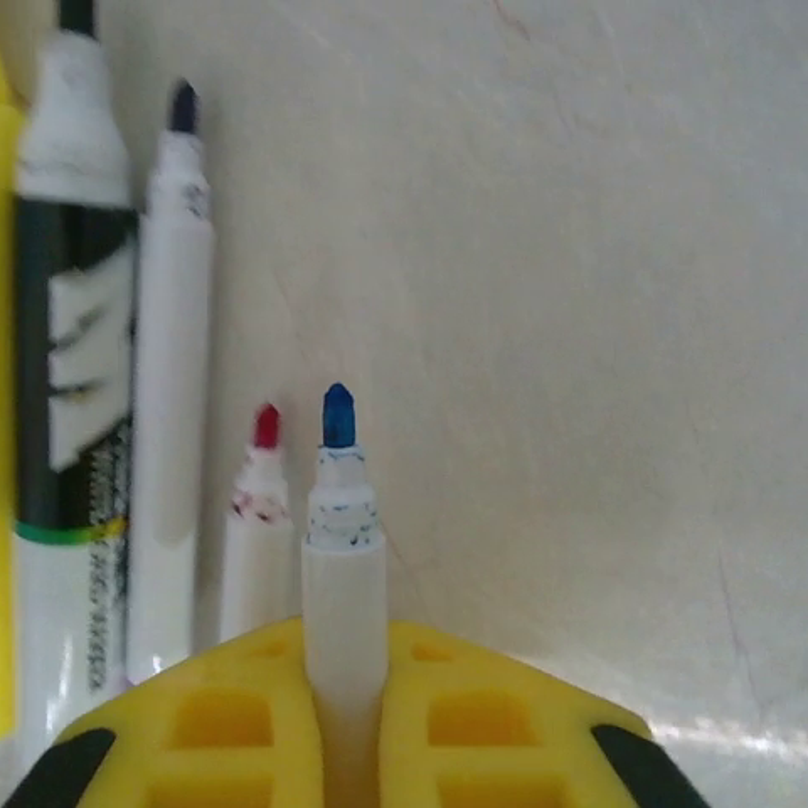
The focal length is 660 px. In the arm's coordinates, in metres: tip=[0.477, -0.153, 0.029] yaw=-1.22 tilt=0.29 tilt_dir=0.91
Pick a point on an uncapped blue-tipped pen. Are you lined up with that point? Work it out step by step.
Uncapped blue-tipped pen: pixel (339, 505)
Going straight down, the gripper lands at: (351, 656)
Error right in the picture ≈ 0.001 m
Error up in the picture ≈ 0.029 m
Picture right, in the arm's axes = (cos(yaw), sin(yaw)) = (cos(-1.22), sin(-1.22)) = (0.344, -0.939)
Picture up, in the arm's axes = (-sin(yaw), cos(yaw)) = (0.939, 0.344)
Move = error right × picture right + error up × picture up = 0.001 × (0.344, -0.939) + 0.029 × (0.939, 0.344) = (0.028, 0.009) m
New position = tip + move = (0.477, -0.153) + (0.028, 0.009) = (0.505, -0.144) m
Distance to move = √(0.028² + 0.009²) = 0.029 m
Lined up (within 0.02 m)? 0.029 ≥ 0.02, so no
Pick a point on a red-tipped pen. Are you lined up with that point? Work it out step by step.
Red-tipped pen: pixel (260, 531)
Going straight down, the gripper lands at: (351, 656)
Error right in the picture ≈ -0.014 m
Error up in the picture ≈ 0.018 m
Picture right, in the arm's axes = (cos(yaw), sin(yaw)) = (cos(-1.22), sin(-1.22)) = (0.344, -0.939)
Picture up, in the arm's axes = (-sin(yaw), cos(yaw)) = (0.939, 0.344)
Move = error right × picture right + error up × picture up = -0.014 × (0.344, -0.939) + 0.018 × (0.939, 0.344) = (0.012, 0.019) m
New position = tip + move = (0.477, -0.153) + (0.012, 0.019) = (0.489, -0.134) m
Distance to move = √(0.012² + 0.019²) = 0.022 m
Lined up (within 0.02 m)? 0.022 ≥ 0.02, so no
